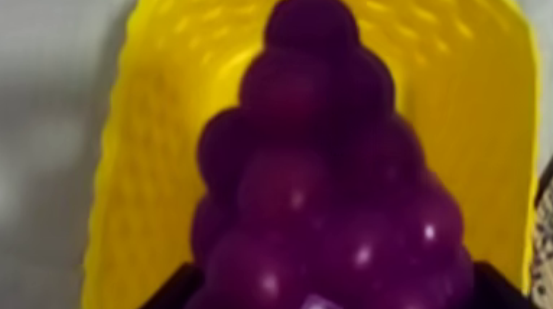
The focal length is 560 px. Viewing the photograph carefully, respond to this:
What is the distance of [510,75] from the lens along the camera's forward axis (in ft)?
0.847

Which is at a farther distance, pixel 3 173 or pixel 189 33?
pixel 3 173

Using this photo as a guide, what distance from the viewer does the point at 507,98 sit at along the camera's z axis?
0.258 metres

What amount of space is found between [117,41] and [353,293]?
0.974ft

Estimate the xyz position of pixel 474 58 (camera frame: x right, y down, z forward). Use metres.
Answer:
(0.106, -0.052, 0.285)

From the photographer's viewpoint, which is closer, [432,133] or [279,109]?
[279,109]

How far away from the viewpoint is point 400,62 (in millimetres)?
345

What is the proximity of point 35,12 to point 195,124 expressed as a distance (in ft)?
0.477

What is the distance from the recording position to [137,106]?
25.4cm

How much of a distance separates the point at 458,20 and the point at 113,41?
0.216 meters

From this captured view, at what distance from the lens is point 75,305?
1.077 ft

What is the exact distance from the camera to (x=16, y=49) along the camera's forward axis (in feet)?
1.151

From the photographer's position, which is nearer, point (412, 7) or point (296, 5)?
point (296, 5)

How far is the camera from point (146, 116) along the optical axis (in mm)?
267

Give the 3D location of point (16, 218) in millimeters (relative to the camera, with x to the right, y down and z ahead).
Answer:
(-170, 41, 335)

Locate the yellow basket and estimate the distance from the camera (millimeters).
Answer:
(494,68), 270 millimeters

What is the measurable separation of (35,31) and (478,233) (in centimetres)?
30.8

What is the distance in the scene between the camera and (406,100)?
34.9cm
